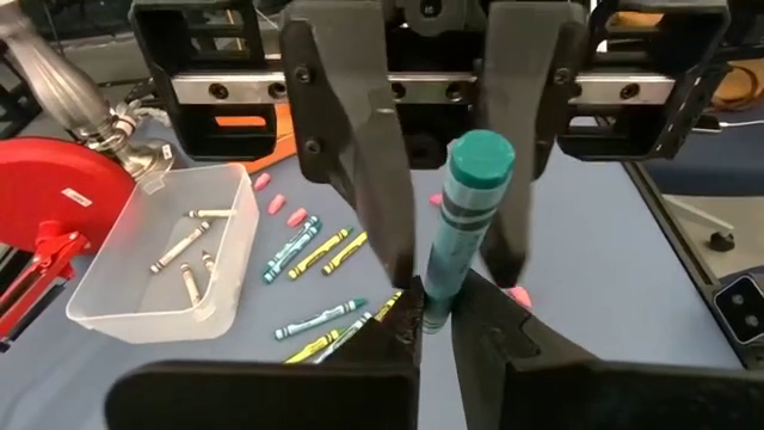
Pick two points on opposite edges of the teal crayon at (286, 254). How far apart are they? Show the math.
Actual size: about 9.0 cm
Edges: (264, 279), (319, 219)
Apparent size = sqrt((319 - 264)^2 + (279 - 219)^2) = 81 px
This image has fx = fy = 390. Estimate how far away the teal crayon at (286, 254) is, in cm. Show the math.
Distance = focal length * actual size / apparent size = 390 * 9.0 / 81 = 43.3 cm
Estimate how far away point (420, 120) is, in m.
0.145
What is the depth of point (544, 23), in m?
0.108
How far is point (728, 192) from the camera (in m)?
0.910
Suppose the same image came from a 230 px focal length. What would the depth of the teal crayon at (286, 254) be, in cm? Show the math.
Distance = focal length * actual size / apparent size = 230 * 9.0 / 81 = 25.6 cm
